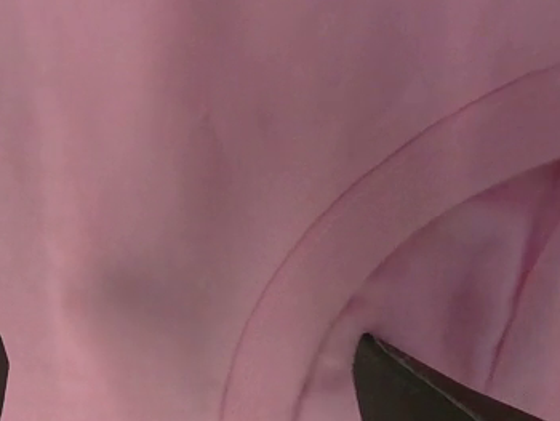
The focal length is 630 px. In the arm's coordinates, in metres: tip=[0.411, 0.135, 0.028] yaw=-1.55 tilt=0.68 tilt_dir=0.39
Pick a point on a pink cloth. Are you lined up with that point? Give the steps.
Pink cloth: pixel (175, 135)
Spot straight below the gripper: (197, 334)
Offset right in the image ≈ -0.005 m
Offset up in the image ≈ 0.051 m
Image right, in the arm's axes = (cos(yaw), sin(yaw)) = (cos(-1.55), sin(-1.55)) = (0.021, -1.000)
Image up, in the arm's axes = (-sin(yaw), cos(yaw)) = (1.000, 0.021)
Move = offset right × image right + offset up × image up = -0.005 × (0.021, -1.000) + 0.051 × (1.000, 0.021) = (0.051, 0.006) m
Goal = tip + move = (0.411, 0.135) + (0.051, 0.006) = (0.462, 0.141) m
Length of the move = √(0.051² + 0.006²) = 0.051 m
Lined up (within 0.02 m)? 0.051 ≥ 0.02, so no
